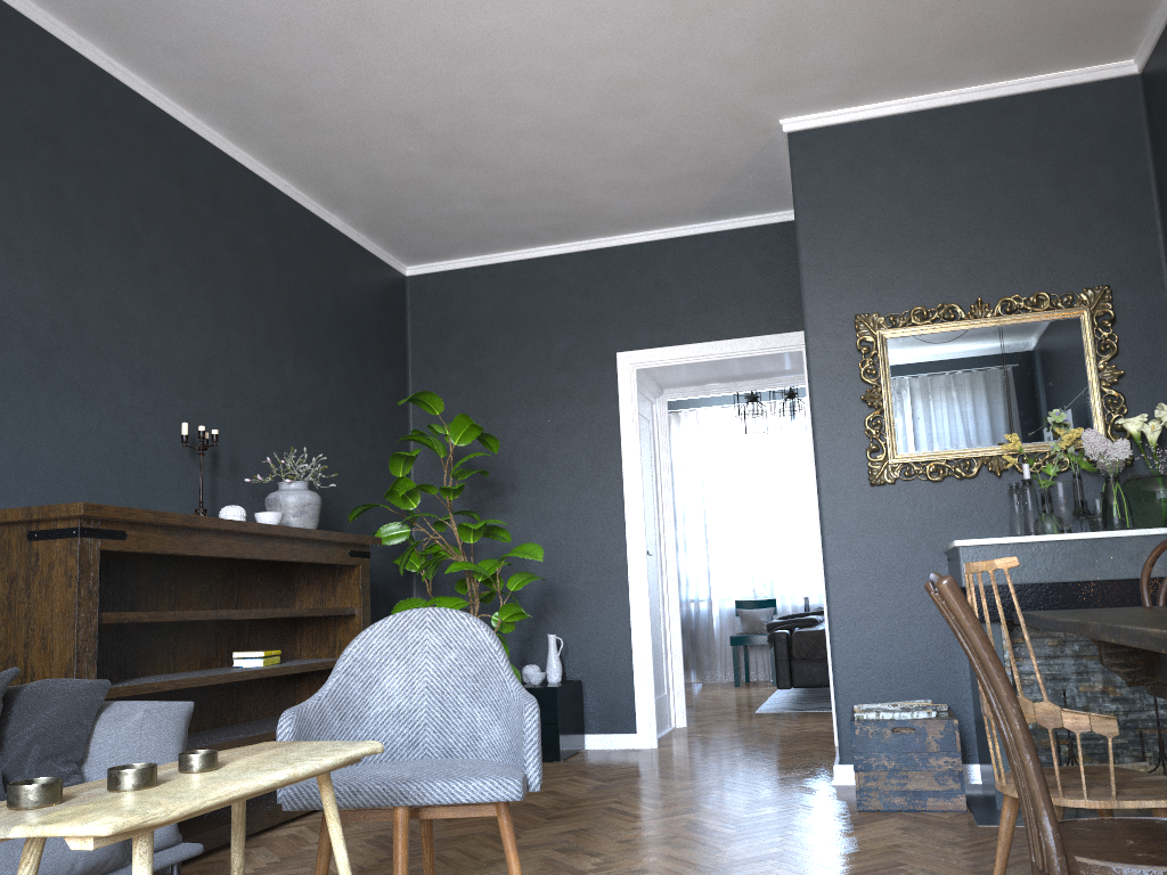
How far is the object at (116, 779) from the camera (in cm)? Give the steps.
Edge pixels: (7, 797), (217, 760)
Physical size ≈ 33.1 cm
Size in pixels = √((217 − 7)² + (797 − 760)²) = 213 px
Focal length ≈ 1010 px
Distance = focal length × physical size / size in pixels = 1010 × 33.1 / 213 = 157.0 cm
